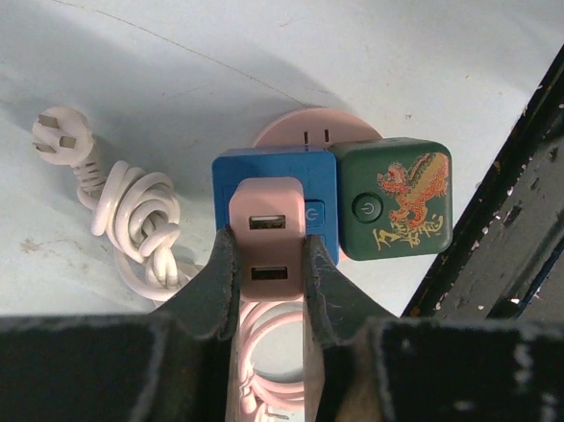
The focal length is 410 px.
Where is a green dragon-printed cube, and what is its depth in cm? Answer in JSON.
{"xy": [393, 170], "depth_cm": 19.7}
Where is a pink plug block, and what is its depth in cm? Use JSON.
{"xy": [265, 208], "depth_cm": 14.0}
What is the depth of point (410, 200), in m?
0.20
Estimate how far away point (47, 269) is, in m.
0.29
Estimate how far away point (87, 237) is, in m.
0.29
